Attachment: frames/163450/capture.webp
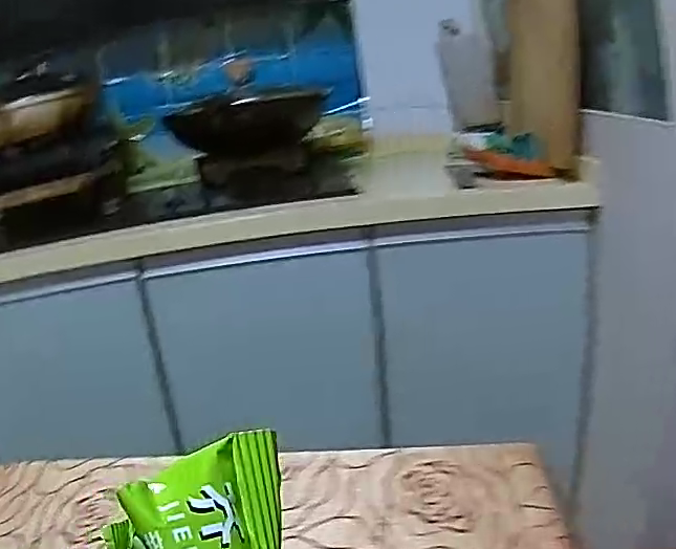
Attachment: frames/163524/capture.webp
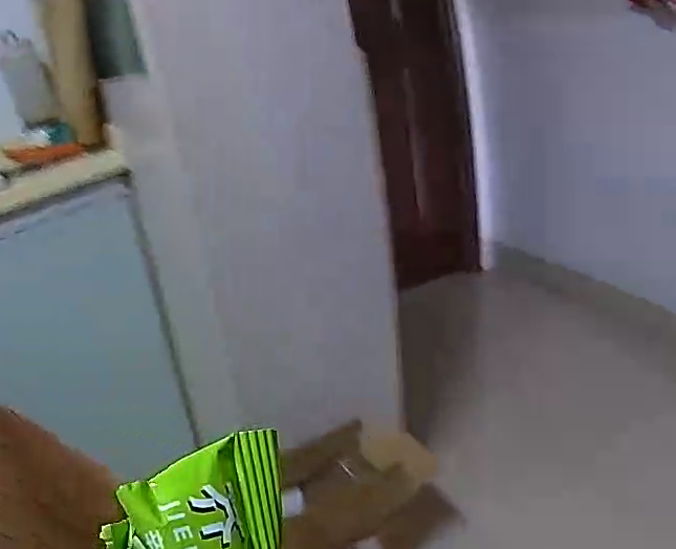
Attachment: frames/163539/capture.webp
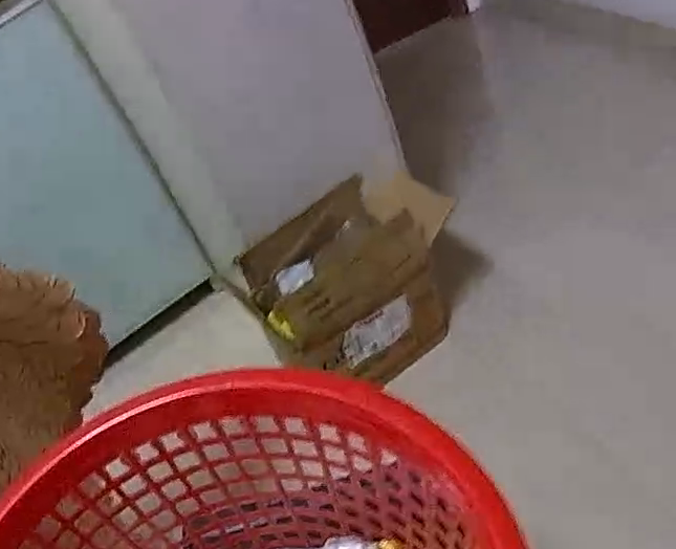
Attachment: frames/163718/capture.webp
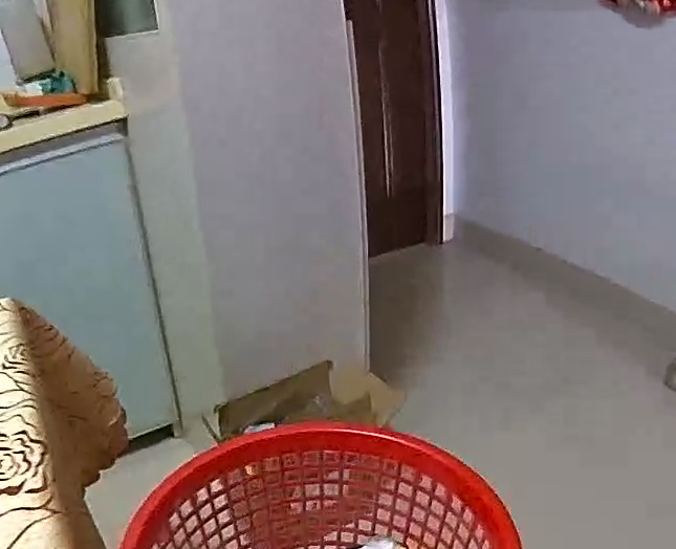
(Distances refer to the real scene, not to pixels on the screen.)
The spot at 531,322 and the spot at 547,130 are 64.7 centimeters apart.
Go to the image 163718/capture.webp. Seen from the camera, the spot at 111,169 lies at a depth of 113.4 centimeters.
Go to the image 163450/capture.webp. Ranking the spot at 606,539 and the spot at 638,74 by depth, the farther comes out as the spot at 606,539.
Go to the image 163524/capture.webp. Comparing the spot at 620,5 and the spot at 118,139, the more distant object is the spot at 620,5.
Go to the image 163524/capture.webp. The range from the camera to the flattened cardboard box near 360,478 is 103.3 centimeters.
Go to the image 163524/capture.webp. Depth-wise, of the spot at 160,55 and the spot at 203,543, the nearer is the spot at 203,543.
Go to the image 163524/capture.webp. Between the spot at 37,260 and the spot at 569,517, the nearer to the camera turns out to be the spot at 37,260.
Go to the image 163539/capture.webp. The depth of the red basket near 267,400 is 21.7 centimeters.
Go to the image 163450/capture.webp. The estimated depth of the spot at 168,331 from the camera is 100.3 centimeters.
